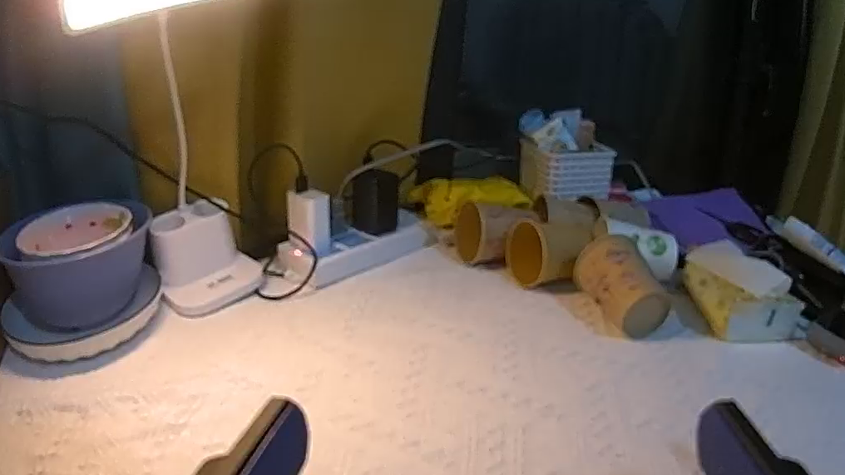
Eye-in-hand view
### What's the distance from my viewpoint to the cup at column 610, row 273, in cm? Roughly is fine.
The cup at column 610, row 273 sits about 48 cm away.

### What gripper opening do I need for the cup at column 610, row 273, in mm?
Just about 60 mm.

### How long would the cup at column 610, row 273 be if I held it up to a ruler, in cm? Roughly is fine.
About 11 cm, I think.

